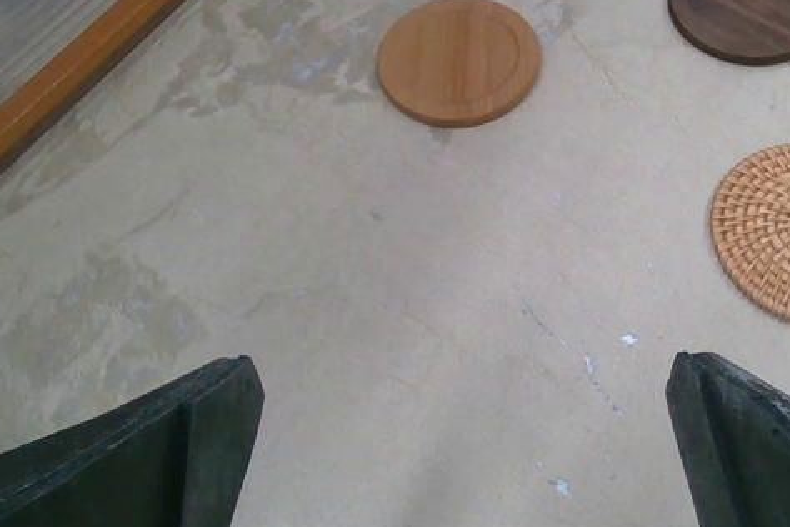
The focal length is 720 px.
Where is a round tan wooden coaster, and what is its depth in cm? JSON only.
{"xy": [455, 60], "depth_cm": 39.3}
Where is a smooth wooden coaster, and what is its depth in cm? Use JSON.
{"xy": [750, 2], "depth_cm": 40.1}
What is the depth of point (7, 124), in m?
0.366
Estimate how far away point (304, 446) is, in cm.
30.6
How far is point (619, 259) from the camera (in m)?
0.339
